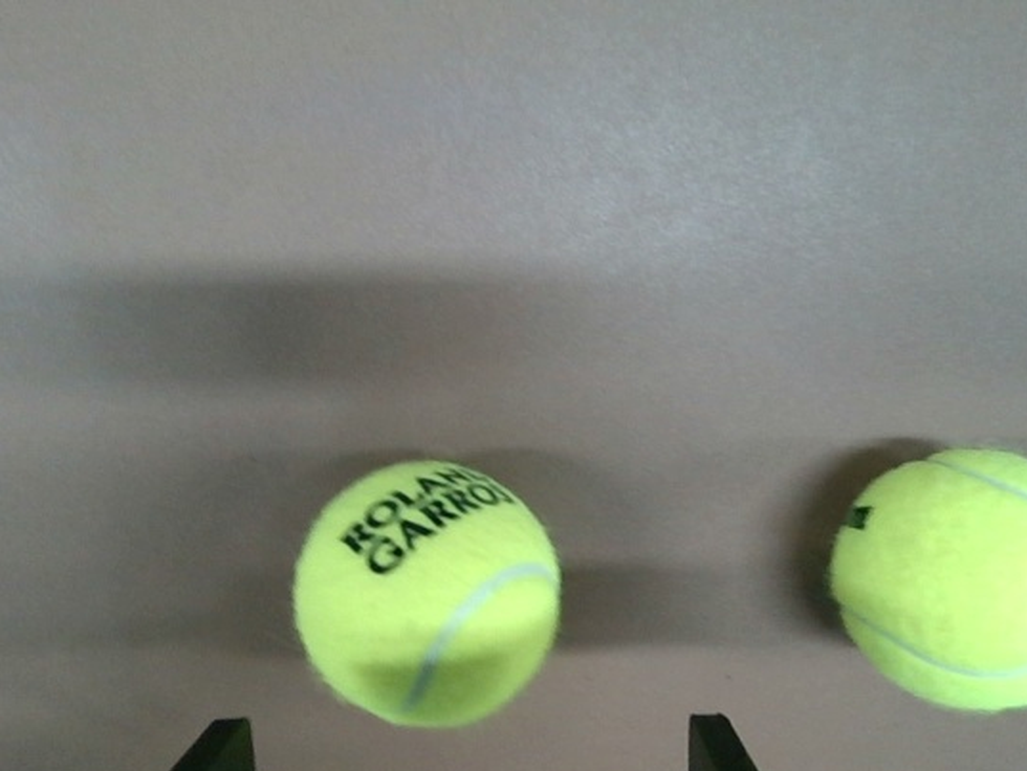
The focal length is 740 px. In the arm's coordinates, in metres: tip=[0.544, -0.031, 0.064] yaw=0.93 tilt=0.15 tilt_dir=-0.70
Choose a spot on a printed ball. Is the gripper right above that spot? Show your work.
Printed ball: at (425, 592)
Going straight down, the gripper lands at: (474, 702)
Offset right in the image ≈ -0.011 m
Offset up in the image ≈ 0.029 m
Image right, in the arm's axes = (cos(yaw), sin(yaw)) = (cos(0.93), sin(0.93)) = (0.598, 0.802)
Image up, in the arm's axes = (-sin(yaw), cos(yaw)) = (-0.802, 0.598)
Move = offset right · image right + offset up · image up = -0.011 · (0.598, 0.802) + 0.029 · (-0.802, 0.598) = (-0.030, 0.009) m
Target = tip + move = (0.544, -0.031) + (-0.030, 0.009) = (0.514, -0.022) m
Distance to move = √((-0.030)² + 0.009²) = 0.031 m
Lined up (within 0.02 m)? 0.031 ≥ 0.02, so no
